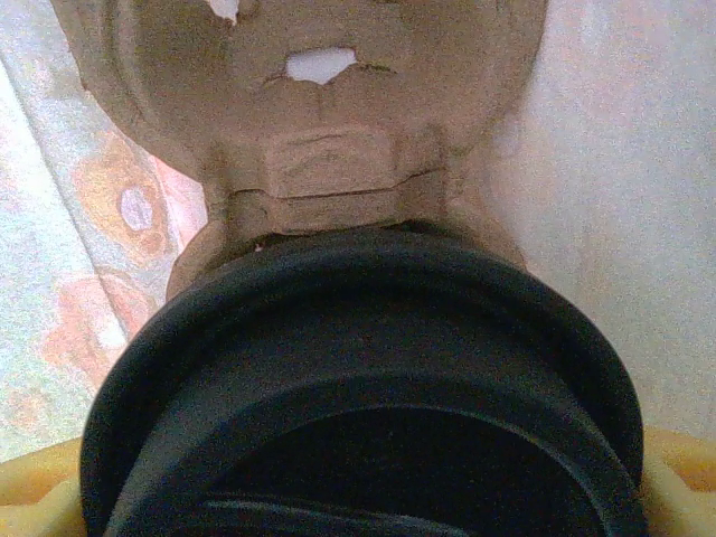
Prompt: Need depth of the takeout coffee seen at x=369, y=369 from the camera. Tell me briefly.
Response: 2.1 inches, roughly.

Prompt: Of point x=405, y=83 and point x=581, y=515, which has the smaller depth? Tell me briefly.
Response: Should be point x=581, y=515.

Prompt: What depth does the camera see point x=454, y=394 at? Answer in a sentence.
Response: Point x=454, y=394 sits about 2.1 inches away.

